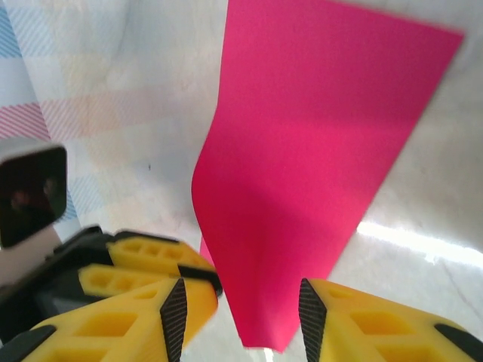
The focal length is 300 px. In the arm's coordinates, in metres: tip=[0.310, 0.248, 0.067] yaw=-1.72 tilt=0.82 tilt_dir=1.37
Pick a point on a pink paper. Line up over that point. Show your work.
Pink paper: at (327, 86)
Going straight down, the gripper lands at: (339, 223)
Error right in the image ≈ -0.011 m
Error up in the image ≈ 0.056 m
Image right, in the arm's axes = (cos(yaw), sin(yaw)) = (cos(-1.72), sin(-1.72)) = (-0.149, -0.989)
Image up, in the arm's axes = (-sin(yaw), cos(yaw)) = (0.989, -0.149)
Move = error right × image right + error up × image up = -0.011 × (-0.149, -0.989) + 0.056 × (0.989, -0.149) = (0.057, 0.003) m
New position = tip + move = (0.310, 0.248) + (0.057, 0.003) = (0.367, 0.251) m
Distance to move = √(0.057² + 0.003²) = 0.057 m
Already lined up (within 0.02 m)? 0.057 ≥ 0.02, so no
